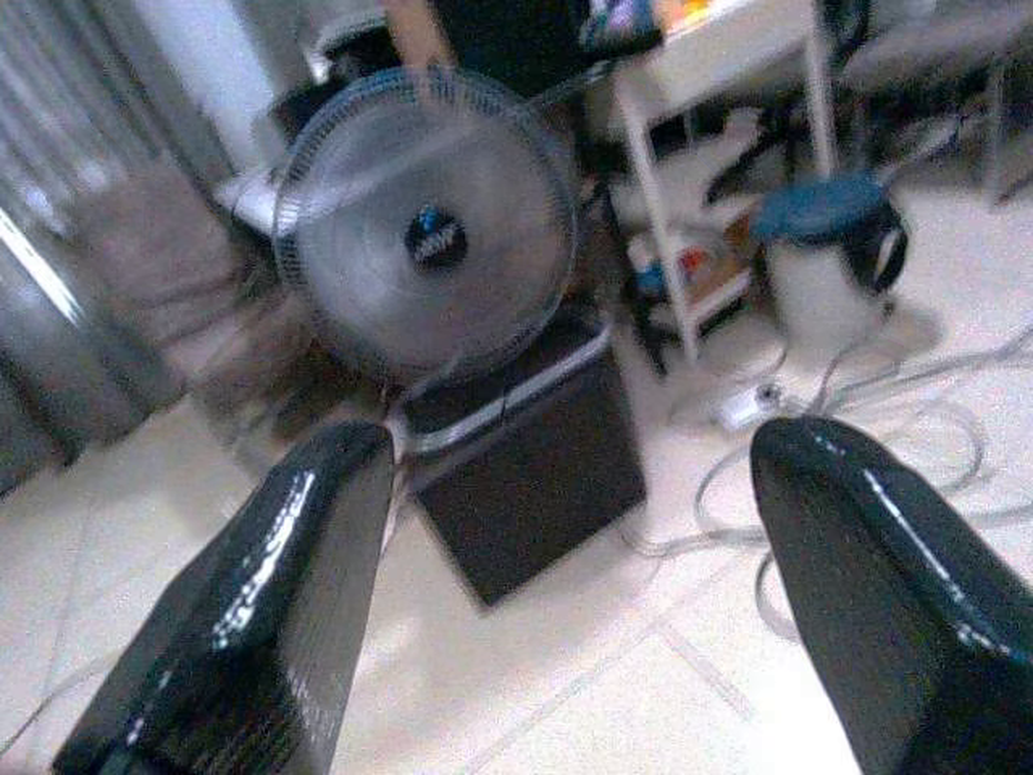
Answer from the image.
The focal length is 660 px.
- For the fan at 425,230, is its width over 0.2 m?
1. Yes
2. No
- 1
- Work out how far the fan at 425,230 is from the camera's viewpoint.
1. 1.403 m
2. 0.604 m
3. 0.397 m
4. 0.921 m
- 4
